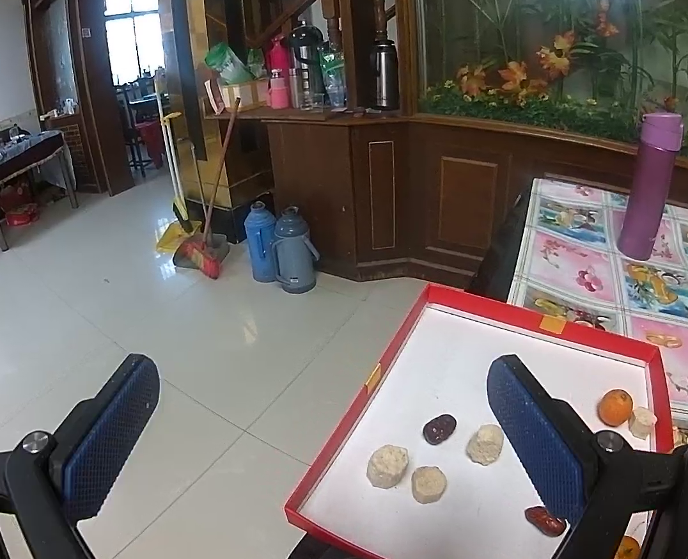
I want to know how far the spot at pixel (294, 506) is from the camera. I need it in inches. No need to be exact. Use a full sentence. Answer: The camera is separated from the spot at pixel (294, 506) by 9 in.
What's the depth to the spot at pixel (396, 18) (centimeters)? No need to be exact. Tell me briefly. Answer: The depth of the spot at pixel (396, 18) is 126 cm.
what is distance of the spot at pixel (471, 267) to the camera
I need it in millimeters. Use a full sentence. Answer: The spot at pixel (471, 267) is at a depth of 1661 mm.
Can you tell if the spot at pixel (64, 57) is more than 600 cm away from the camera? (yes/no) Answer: No
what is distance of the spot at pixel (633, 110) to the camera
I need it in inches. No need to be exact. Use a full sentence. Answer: From the lens, the spot at pixel (633, 110) is about 42 in away.
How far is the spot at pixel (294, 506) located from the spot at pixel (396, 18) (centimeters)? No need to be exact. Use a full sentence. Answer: Measured point to point, the spot at pixel (294, 506) and the spot at pixel (396, 18) are 155 cm apart.
